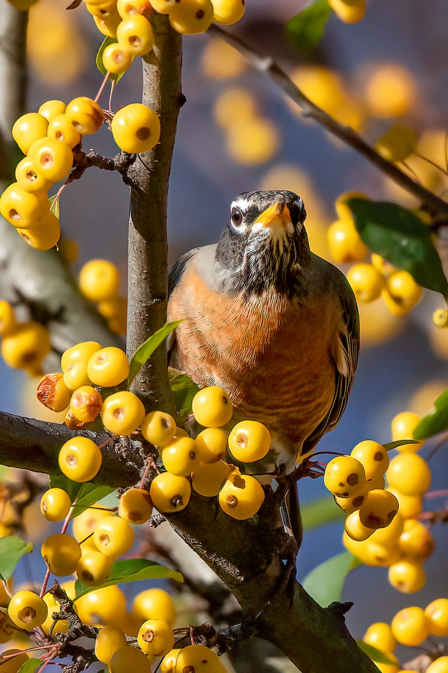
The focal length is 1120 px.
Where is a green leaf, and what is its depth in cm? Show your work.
Location: (131, 575)
Edges: (74, 584), (179, 573)
Size in the image = √((179 - 74)² + (584 - 573)²) = 106 px
Real size ≈ 4.0 cm
Depth = focal length × real size / size in the image = 1120 × 4.0 / 106 = 42.3 cm
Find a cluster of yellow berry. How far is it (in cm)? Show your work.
Location: (405, 522)
Edges: (396, 588), (410, 413)
Size in the image = √((410 - 396)² + (588 - 413)²) = 176 px
Real size ≈ 8.2 cm
Depth = focal length × real size / size in the image = 1120 × 8.2 / 176 = 52.2 cm
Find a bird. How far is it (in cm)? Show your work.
Location: (268, 323)
Edges: (232, 202), (306, 453)
Size in the image = √((306 - 232)² + (453 - 202)²) = 262 px
Real size ≈ 13.4 cm
Depth = focal length × real size / size in the image = 1120 × 13.4 / 262 = 57.3 cm
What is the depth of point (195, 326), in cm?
57.2
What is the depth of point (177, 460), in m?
0.368
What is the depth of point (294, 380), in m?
0.569
